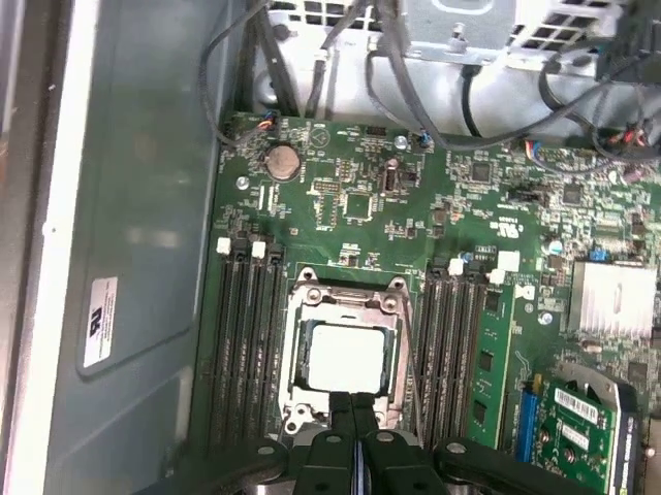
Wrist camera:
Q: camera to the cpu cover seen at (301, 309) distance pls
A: Depth: 24.9 centimetres.
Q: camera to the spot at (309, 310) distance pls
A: Depth: 24.6 centimetres.
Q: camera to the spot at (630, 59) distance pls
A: Depth: 18.7 centimetres.
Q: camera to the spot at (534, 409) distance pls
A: Depth: 24.0 centimetres.
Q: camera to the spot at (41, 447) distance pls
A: Depth: 10.3 centimetres.
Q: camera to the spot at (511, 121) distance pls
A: Depth: 26.7 centimetres.
